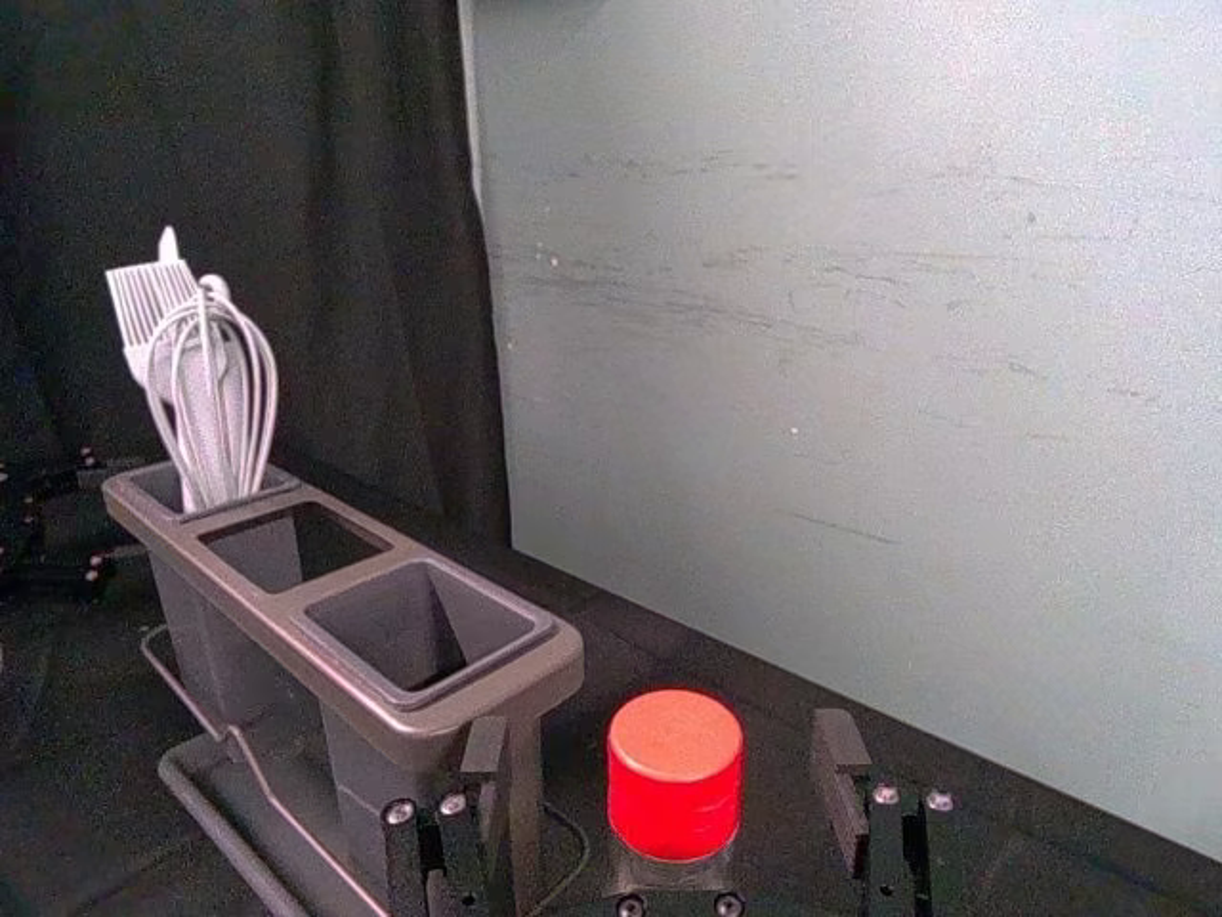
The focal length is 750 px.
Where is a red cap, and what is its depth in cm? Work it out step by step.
Pixel: (673, 740)
Endpoints: (675, 690), (675, 860)
Size in the image = 860 − 690 = 170 px
True size ≈ 3.5 cm
Depth = focal length × true size / size in the image = 750 × 3.5 / 170 = 15.4 cm
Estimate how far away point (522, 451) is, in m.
1.018
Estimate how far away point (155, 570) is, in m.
0.323
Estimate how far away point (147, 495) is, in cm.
29.7
